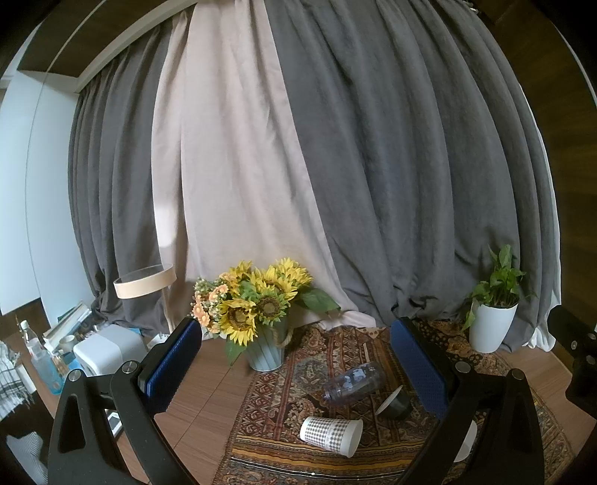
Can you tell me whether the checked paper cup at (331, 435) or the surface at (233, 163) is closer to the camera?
The checked paper cup at (331, 435) sits closer.
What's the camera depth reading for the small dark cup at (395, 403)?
Roughly 31.6 cm.
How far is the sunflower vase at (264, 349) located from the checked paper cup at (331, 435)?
Just about 27.1 cm.
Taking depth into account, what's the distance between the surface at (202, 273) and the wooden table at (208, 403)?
Estimated: 35.9 cm.
